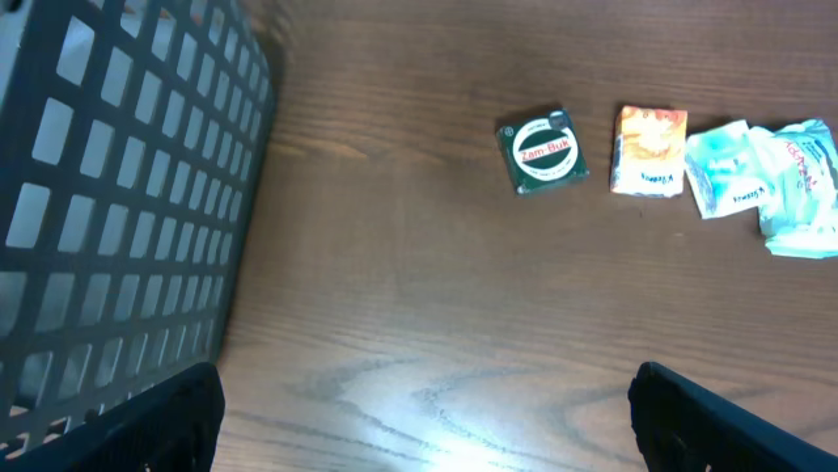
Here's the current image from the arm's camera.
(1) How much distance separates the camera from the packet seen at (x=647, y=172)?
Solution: 362 mm
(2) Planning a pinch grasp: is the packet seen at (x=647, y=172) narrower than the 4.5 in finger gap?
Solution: Yes
